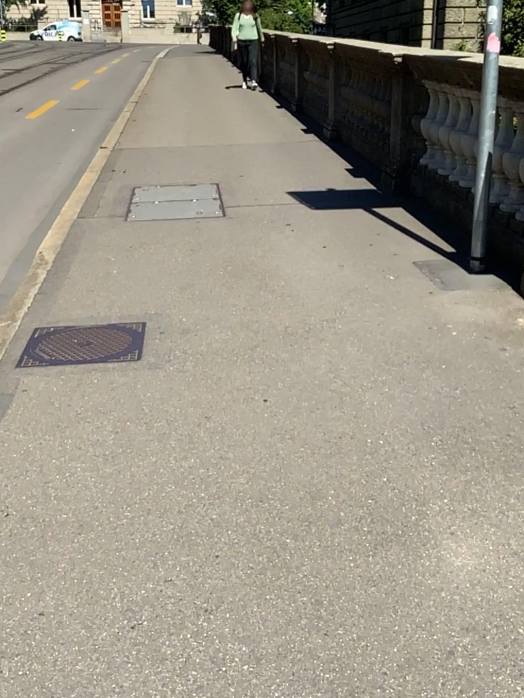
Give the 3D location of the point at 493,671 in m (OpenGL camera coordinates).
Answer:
(0.49, -0.69, -1.93)

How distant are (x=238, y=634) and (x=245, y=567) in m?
0.26

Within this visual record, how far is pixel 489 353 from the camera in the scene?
3697 mm

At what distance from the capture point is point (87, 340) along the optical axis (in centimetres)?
385

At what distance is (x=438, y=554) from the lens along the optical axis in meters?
2.34

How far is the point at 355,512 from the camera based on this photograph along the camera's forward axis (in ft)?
8.34

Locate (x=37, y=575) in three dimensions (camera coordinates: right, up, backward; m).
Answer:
(-0.58, -0.58, -2.31)

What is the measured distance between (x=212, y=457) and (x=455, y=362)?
123cm

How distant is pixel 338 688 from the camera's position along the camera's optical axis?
190 cm

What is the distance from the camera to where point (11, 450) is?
9.74ft

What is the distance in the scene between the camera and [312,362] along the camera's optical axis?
364 centimetres

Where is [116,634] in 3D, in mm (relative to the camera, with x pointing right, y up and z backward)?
(-335, -656, -2089)

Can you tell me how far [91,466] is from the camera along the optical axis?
9.32ft

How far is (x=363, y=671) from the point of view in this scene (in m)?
1.94

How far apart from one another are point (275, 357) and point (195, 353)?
0.34m
